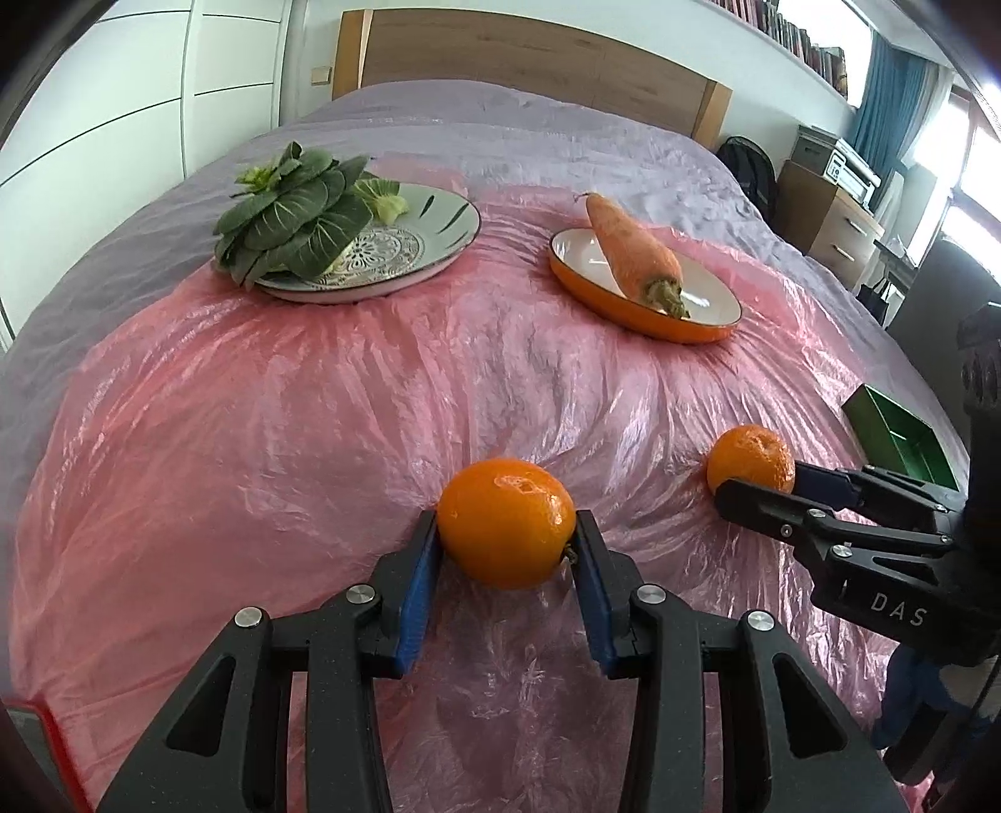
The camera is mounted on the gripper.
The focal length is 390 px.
Would an on-camera flash light the carrot more strongly than the orange at pixel (505, 515)?

No.

Someone ordered these by distance from the lens, farthest first: the orange at pixel (505, 515), then the carrot. Is that correct or wrong?

Wrong.

If this photo were turned upside down, which would then appear higher in it: the orange at pixel (505, 515) or the carrot?

The orange.

